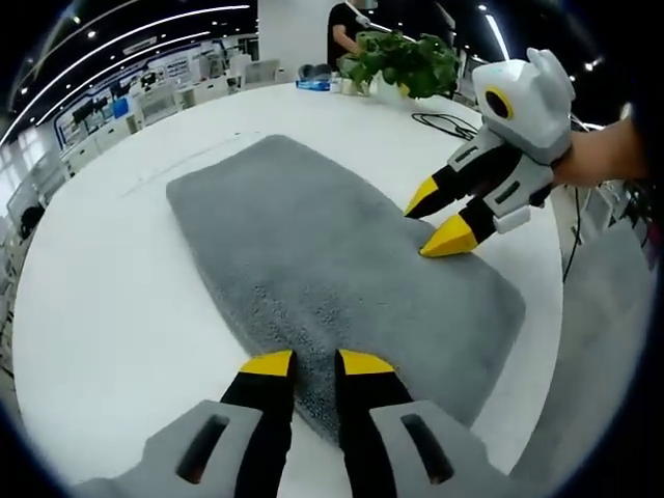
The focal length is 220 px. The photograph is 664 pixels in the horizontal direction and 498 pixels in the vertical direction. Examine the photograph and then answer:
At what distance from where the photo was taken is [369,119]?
44.0 cm

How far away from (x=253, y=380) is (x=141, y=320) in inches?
5.23

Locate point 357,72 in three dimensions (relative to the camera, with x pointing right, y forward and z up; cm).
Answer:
(9.7, 49.5, 55.0)

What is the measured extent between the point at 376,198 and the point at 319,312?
129mm

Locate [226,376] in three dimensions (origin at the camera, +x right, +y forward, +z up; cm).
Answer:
(-6.3, 11.6, -7.8)

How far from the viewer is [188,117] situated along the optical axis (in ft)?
1.701

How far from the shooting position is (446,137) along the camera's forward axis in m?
0.431

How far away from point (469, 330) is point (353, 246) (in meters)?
0.109

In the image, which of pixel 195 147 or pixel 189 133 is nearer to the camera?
pixel 195 147

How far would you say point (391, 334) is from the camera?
0.409 ft

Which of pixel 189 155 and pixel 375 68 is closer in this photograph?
pixel 189 155

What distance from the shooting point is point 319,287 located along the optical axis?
14.2cm

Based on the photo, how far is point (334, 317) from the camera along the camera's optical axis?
130mm

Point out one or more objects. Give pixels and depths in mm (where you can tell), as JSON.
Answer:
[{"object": "round white table", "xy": [93, 279]}, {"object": "grey towel", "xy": [311, 228], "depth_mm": 175}, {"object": "person", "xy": [348, 21]}, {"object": "black cable", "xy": [441, 120]}, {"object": "potted plant", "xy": [399, 62]}]

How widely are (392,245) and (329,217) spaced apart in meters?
0.057

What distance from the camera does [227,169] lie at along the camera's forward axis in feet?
0.736

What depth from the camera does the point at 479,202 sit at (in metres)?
0.135

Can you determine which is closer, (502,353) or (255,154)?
(502,353)
